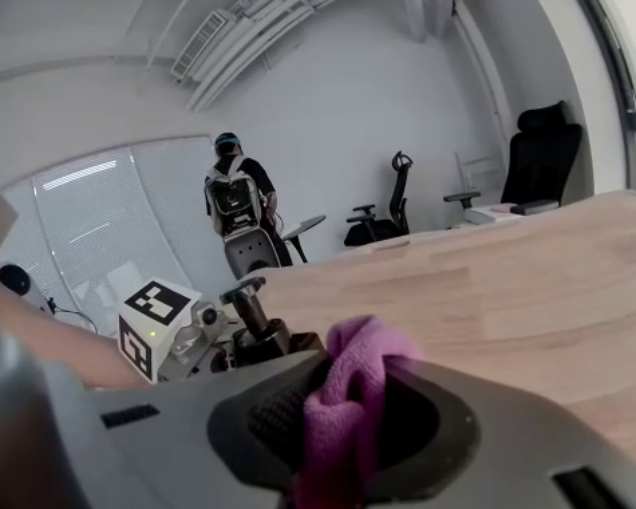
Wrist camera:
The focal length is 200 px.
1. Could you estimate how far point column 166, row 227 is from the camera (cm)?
~195cm.
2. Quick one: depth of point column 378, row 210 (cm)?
~204cm.
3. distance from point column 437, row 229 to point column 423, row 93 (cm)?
~132cm.
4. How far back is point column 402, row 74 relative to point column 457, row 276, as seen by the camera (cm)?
~108cm.
